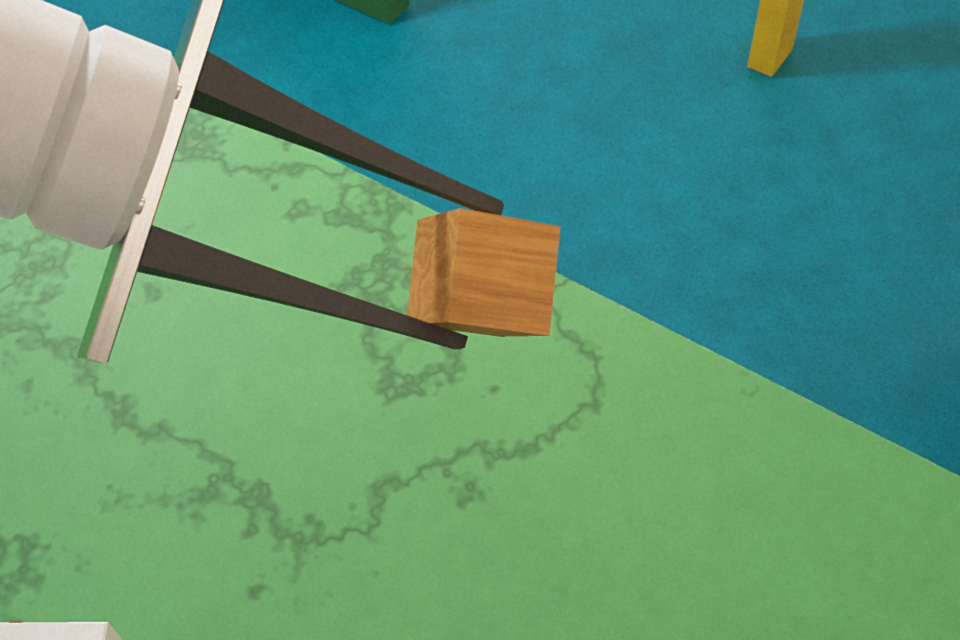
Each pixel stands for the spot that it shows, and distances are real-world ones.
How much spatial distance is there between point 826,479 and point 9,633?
0.341 metres

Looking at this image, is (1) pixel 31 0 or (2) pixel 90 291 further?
(2) pixel 90 291

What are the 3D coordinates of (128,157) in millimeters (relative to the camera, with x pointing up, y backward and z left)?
(43, -311, 92)

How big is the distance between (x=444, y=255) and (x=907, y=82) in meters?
1.519

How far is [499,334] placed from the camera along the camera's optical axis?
1.297 ft

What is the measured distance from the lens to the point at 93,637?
427 mm

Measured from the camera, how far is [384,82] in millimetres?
1753

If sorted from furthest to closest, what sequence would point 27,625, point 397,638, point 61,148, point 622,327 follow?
1. point 622,327
2. point 397,638
3. point 27,625
4. point 61,148

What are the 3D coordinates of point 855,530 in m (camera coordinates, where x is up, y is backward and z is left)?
(-0.091, -0.512, -0.162)

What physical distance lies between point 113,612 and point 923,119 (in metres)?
1.463

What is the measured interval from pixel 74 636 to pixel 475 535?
6.72 inches

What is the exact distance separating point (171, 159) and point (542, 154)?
4.430ft

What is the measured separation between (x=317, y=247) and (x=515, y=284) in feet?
0.856

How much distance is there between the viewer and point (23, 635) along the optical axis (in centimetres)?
42.9

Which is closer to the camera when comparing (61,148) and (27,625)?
(61,148)

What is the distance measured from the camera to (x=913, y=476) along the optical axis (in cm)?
52.6

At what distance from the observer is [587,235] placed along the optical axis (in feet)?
5.159

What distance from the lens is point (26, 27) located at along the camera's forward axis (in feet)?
0.998

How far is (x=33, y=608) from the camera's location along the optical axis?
1.655ft

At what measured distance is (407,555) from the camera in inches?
20.18

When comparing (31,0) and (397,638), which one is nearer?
(31,0)

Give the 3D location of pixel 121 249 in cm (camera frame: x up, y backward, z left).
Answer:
(1.9, -32.7, 9.9)

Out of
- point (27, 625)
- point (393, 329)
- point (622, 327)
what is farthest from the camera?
point (622, 327)
